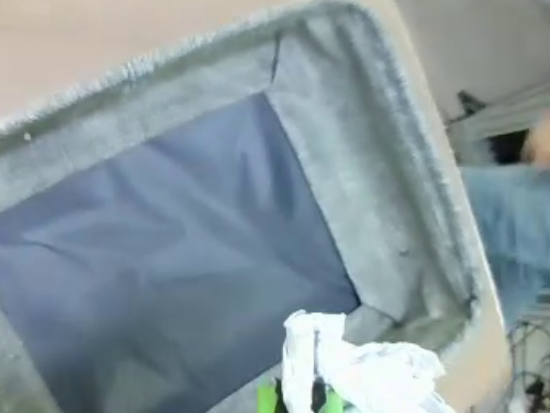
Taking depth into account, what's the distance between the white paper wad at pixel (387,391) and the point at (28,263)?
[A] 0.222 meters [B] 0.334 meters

[A]

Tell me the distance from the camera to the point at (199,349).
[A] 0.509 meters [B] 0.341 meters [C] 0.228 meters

[B]

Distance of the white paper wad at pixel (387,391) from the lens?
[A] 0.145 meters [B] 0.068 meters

[A]

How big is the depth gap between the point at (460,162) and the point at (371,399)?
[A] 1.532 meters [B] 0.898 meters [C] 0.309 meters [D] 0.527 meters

[A]

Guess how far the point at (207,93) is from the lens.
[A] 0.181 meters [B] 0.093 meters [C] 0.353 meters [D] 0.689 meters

[C]

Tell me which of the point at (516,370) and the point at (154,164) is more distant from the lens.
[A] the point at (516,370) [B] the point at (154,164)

[A]

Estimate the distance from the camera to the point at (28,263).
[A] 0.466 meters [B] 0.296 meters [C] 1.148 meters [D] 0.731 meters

[B]

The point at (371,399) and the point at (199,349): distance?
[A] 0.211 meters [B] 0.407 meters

[A]

